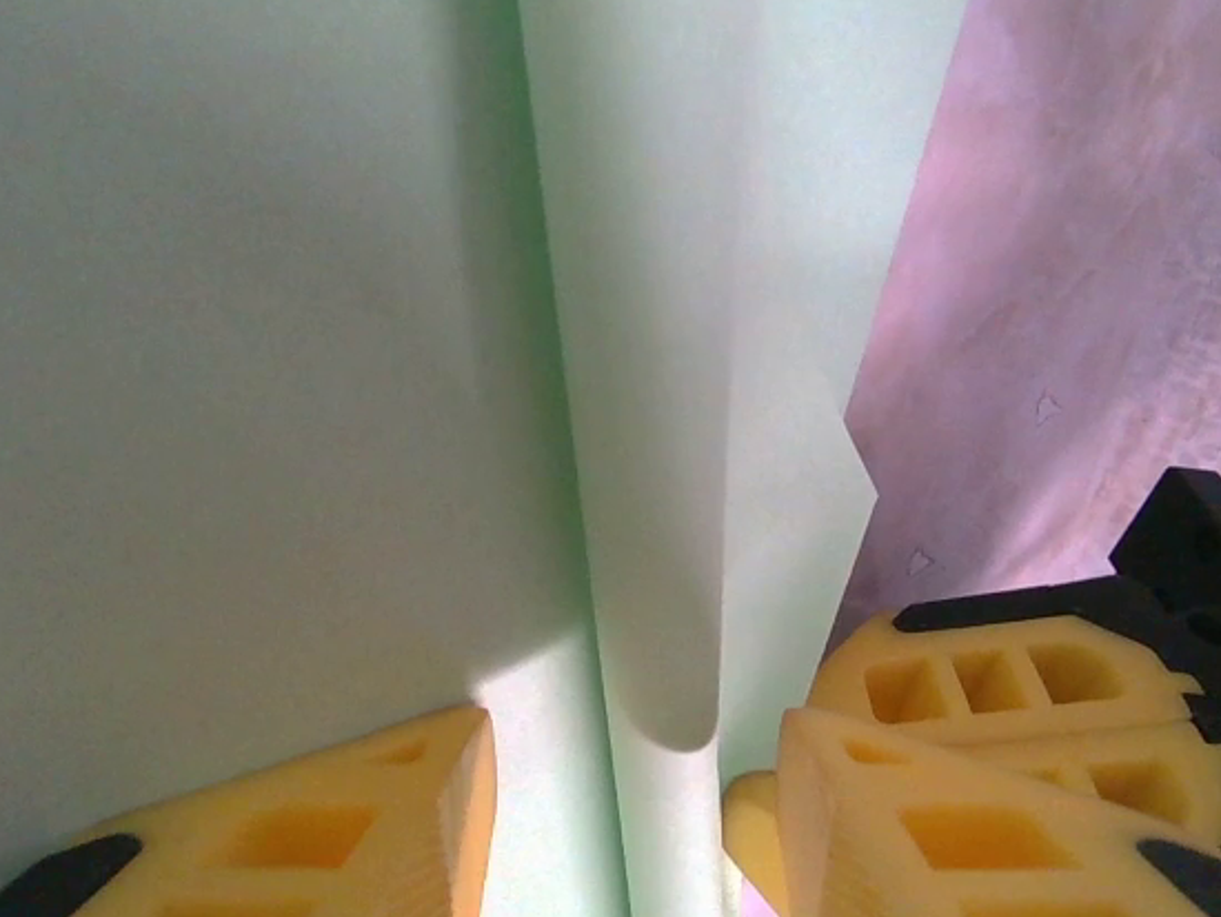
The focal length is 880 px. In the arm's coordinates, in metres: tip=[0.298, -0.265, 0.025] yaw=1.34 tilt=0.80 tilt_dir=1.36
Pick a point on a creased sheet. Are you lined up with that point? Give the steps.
Creased sheet: pixel (740, 52)
Where the gripper would land if lowered vertically: (558, 695)
Error right in the image ≈ 0.015 m
Error up in the image ≈ 0.068 m
Image right, in the arm's axes = (cos(yaw), sin(yaw)) = (cos(1.34), sin(1.34)) = (0.229, 0.973)
Image up, in the arm's axes = (-sin(yaw), cos(yaw)) = (-0.973, 0.229)
Move = error right × image right + error up × image up = 0.015 × (0.229, 0.973) + 0.068 × (-0.973, 0.229) = (-0.063, 0.030) m
Goal = tip + move = (0.298, -0.265) + (-0.063, 0.030) = (0.235, -0.235) m
Length of the move = √((-0.063)² + 0.030²) = 0.070 m
Lined up (within 0.02 m)? 0.070 ≥ 0.02, so no
